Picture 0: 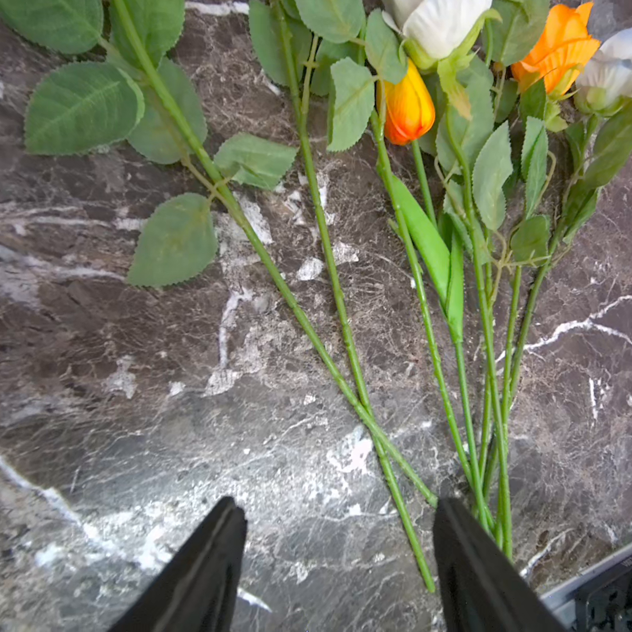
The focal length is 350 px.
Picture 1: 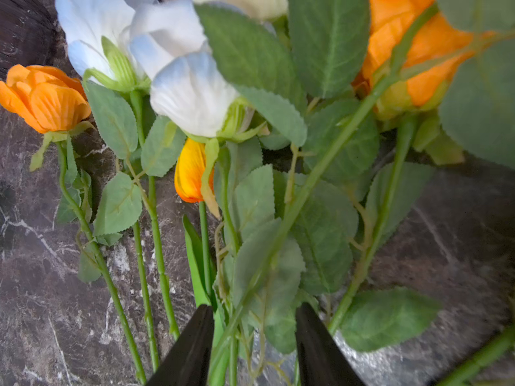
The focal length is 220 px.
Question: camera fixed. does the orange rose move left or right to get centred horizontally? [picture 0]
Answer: left

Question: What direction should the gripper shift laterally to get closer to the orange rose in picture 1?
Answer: left

